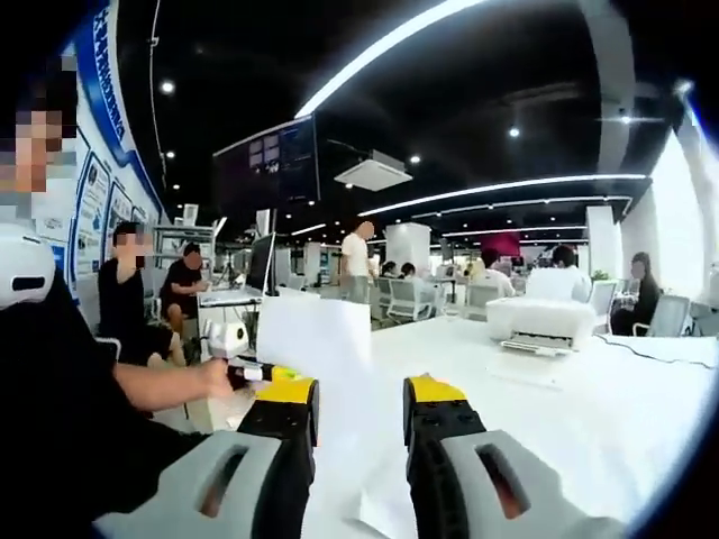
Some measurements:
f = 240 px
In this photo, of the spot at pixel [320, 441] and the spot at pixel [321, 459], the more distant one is the spot at pixel [320, 441].
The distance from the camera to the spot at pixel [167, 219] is 4.27 metres.
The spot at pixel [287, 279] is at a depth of 3.78 metres.
